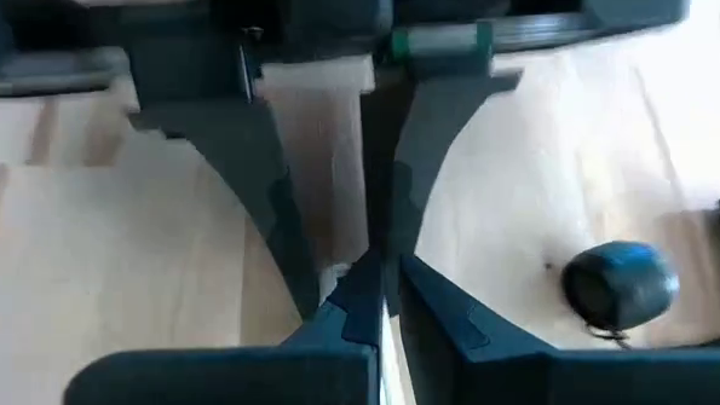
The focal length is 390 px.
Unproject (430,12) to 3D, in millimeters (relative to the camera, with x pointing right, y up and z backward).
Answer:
(17, 45, -93)

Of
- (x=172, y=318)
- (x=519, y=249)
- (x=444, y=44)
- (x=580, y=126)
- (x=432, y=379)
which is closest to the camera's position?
(x=432, y=379)

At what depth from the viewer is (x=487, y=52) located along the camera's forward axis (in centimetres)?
10.0

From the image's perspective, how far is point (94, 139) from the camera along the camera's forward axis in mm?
132

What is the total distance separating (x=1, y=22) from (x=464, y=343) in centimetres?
10.1

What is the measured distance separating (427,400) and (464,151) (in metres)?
0.101

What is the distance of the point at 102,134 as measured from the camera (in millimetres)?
132

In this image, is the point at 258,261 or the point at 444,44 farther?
the point at 258,261

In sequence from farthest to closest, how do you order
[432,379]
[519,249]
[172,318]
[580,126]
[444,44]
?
[580,126]
[519,249]
[172,318]
[444,44]
[432,379]

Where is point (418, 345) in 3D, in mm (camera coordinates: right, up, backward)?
(12, -29, -78)

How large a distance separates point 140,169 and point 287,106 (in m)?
0.055

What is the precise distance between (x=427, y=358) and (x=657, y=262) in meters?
0.097

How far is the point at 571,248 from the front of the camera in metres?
0.146

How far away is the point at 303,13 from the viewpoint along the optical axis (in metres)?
0.073

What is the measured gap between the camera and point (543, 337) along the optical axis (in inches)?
5.25

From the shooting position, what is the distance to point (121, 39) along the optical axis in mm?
83

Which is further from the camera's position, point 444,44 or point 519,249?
point 519,249

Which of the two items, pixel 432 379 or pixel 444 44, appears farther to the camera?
pixel 444 44

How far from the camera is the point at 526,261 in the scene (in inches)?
5.58

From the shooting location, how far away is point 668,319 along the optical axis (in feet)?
0.469

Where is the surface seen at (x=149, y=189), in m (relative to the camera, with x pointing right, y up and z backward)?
(-0.069, 0.004, -0.129)

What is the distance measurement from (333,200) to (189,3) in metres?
0.074

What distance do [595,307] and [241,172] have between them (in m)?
0.117
